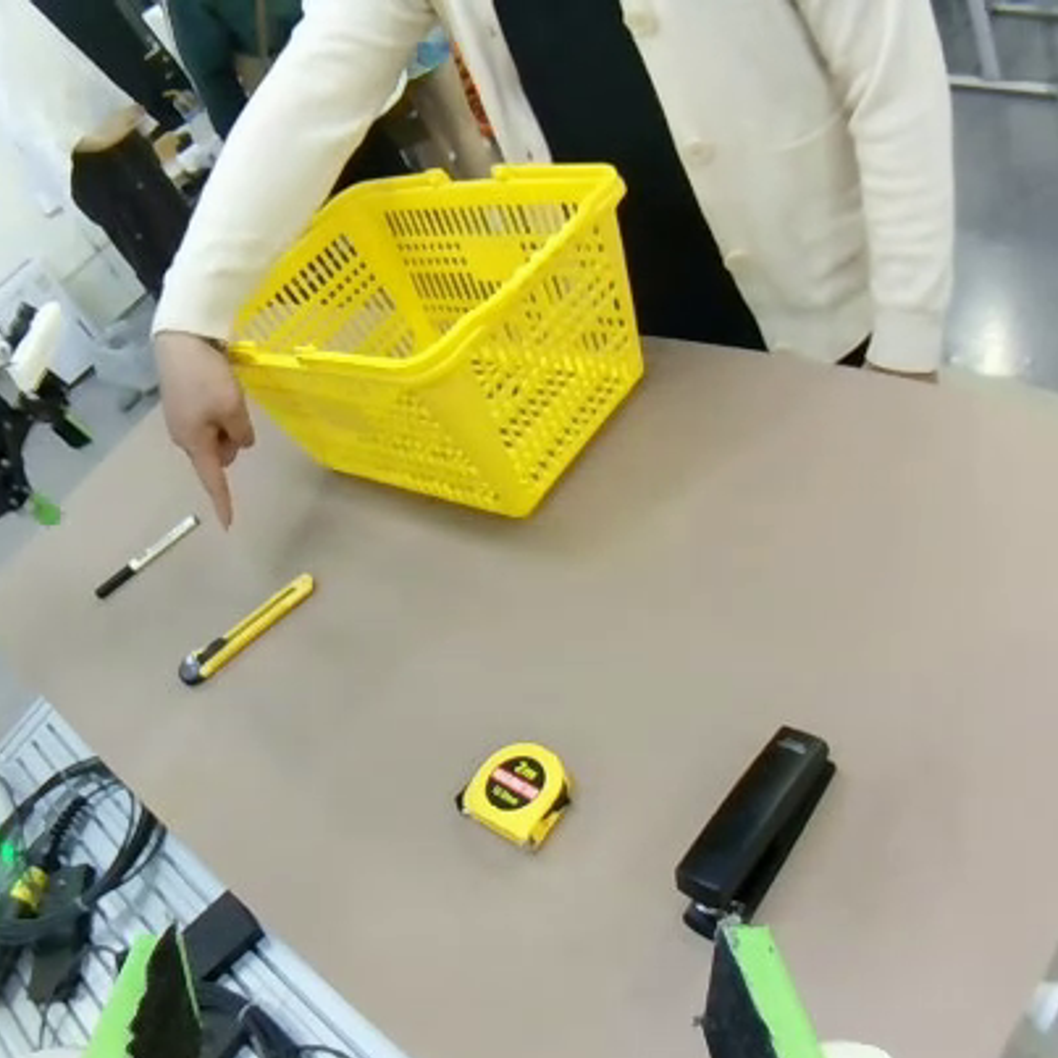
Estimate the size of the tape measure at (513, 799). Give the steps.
Real size ≈ 6.0 cm
Edges: (493, 830), (547, 749)
Size in the image = √((547 - 493)² + (830 - 749)²) = 97 px
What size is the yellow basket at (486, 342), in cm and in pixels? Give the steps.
Real size ≈ 32.5 cm
Edges: (238, 368), (633, 329)
Size in the image = √((633 - 238)² + (368 - 329)²) = 397 px
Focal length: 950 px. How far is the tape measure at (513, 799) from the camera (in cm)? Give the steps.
Depth = focal length × real size / size in the image = 950 × 6.0 / 97 = 58.8 cm
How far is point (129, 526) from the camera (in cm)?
105.5
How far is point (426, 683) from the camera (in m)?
0.690
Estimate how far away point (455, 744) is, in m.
0.643
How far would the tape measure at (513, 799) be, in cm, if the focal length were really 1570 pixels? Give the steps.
Depth = focal length × real size / size in the image = 1570 × 6.0 / 97 = 97.1 cm
